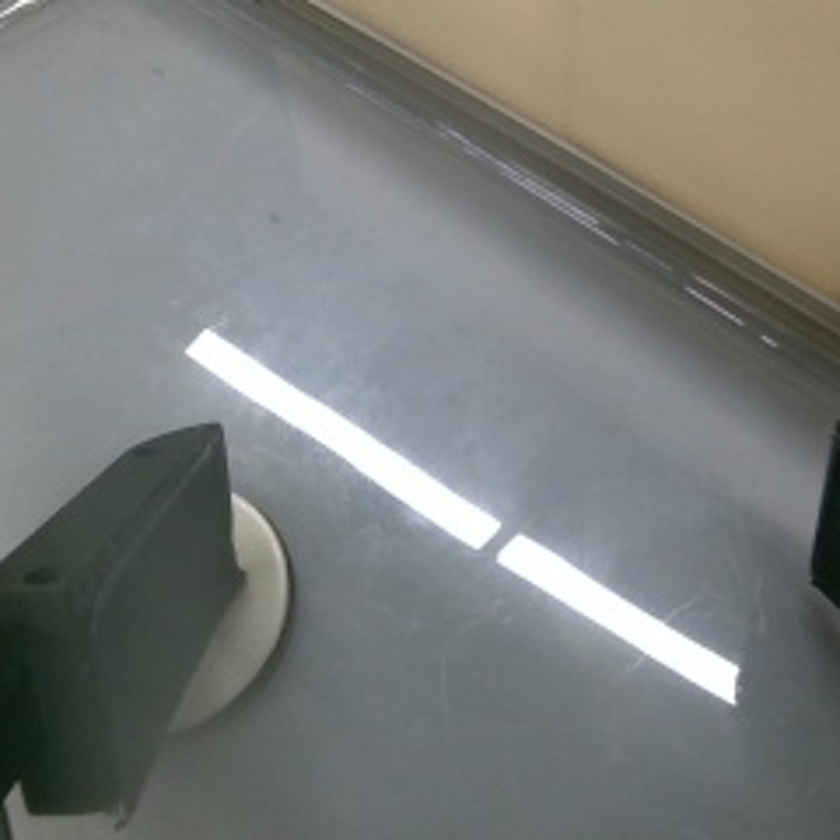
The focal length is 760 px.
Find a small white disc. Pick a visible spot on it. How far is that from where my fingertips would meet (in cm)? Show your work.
Where the fingertips would meet: at (517, 463), depth ≈ 11.2 cm
Small white disc: at (246, 607), depth ≈ 10.4 cm
Forward = object depth - fingertip depth = 10.4 - 11.2 = -0.8 cm
Right of the fingertips ≈ -3.8 cm
Down from the fingertips ≈ 1.9 cm
Distance = √(forward² + right² + down²) = √((-0.8)² + (-3.8)² + 1.9²) = 4.3 cm
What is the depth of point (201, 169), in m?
0.150
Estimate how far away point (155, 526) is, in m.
0.070
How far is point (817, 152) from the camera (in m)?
0.107
